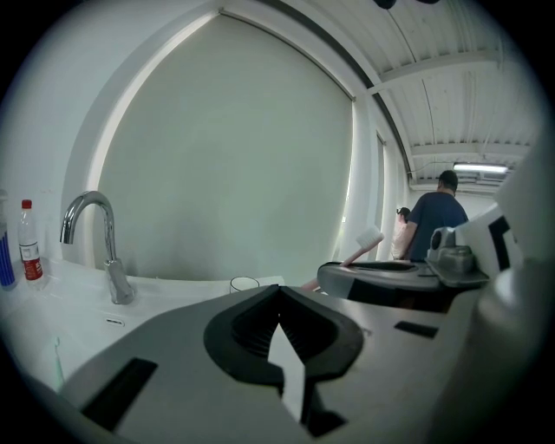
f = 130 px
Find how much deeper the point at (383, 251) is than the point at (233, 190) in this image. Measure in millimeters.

1016 mm.

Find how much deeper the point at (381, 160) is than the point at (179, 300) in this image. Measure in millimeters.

1306 mm.

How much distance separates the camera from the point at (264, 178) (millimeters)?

619 mm.

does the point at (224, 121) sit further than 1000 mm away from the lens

No.

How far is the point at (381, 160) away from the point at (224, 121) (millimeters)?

2168 mm.

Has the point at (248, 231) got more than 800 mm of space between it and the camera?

No.

